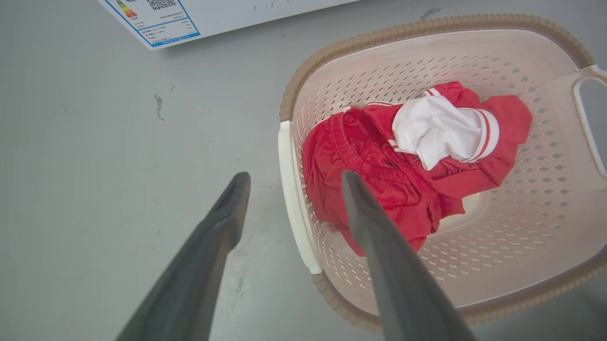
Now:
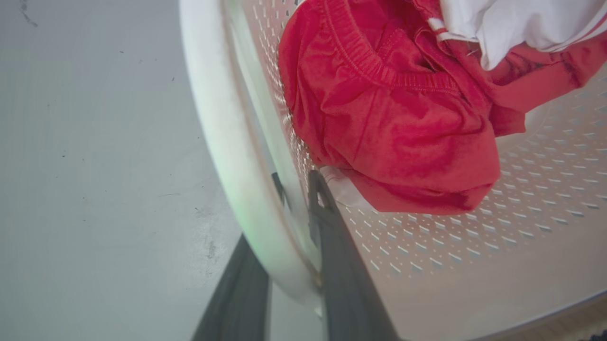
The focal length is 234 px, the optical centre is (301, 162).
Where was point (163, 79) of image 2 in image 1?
[225, 153]
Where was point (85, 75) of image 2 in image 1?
[174, 144]
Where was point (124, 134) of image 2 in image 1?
[189, 185]
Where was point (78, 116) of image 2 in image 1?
[160, 169]
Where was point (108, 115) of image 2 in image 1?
[181, 171]
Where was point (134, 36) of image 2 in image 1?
[213, 125]
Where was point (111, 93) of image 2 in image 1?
[188, 157]
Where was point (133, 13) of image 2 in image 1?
[216, 113]
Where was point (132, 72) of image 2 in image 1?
[205, 146]
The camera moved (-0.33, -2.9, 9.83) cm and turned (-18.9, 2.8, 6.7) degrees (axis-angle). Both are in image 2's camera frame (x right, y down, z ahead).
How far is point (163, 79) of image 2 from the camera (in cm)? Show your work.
Same point in image 1: (225, 153)
Lens distortion: small
Corrected for the turn = (225, 153) rotated by (18.9, -2.8, -6.7) degrees = (201, 82)
Shift in x = 201 − 163 = 38 px
Pixels from centre = 201 − 301 = -100 px
Depth = (focal length × move right − pixels from centre × move ahead) ÷ shift = (234 × (-0.33) − (-100) × 9.83) ÷ 38 = (-77.22 − (-983)) ÷ 38 = 905.78 ÷ 38 = 23.8 cm
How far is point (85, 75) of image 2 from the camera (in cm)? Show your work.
Same point in image 1: (174, 144)
Lens distortion: too large to triangulate
Depth ≈ 22.9 cm
